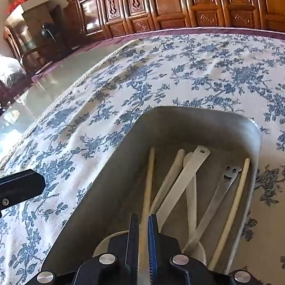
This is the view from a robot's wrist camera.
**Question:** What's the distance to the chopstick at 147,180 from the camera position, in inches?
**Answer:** 7.6 inches

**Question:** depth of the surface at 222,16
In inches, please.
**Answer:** 37.6 inches

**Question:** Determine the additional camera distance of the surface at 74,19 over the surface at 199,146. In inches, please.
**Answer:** 52.2 inches

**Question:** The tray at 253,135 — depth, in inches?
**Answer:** 6.3 inches

